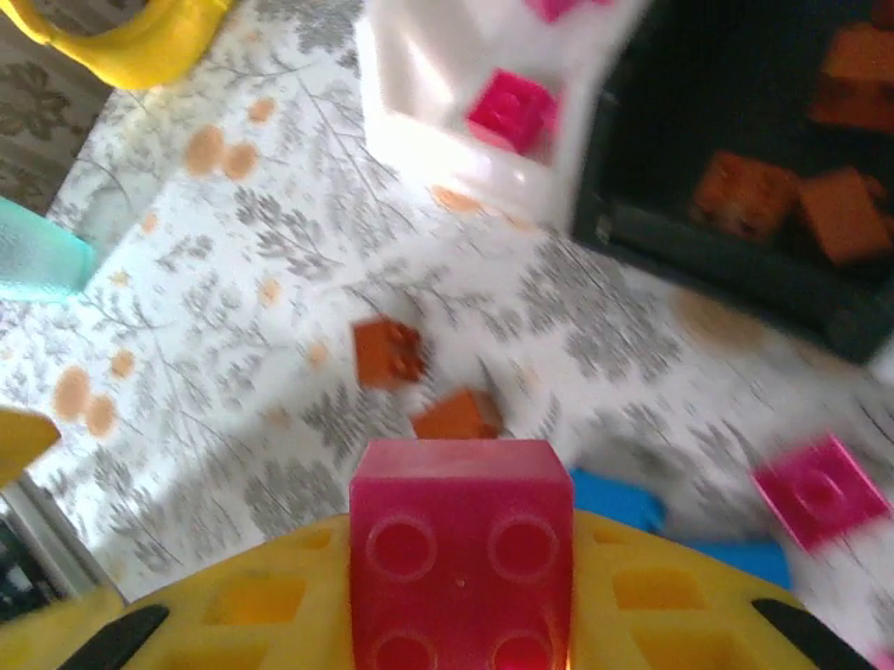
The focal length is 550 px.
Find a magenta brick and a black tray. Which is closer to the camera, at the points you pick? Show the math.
Magenta brick: pixel (461, 522), depth ≈ 7.2 cm
Black tray: pixel (713, 76), depth ≈ 25.0 cm
Comparison: 7.2 < 25.0
Closer: magenta brick
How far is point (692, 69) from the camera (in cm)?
23.1
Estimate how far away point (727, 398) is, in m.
0.23
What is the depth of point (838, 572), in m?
0.20
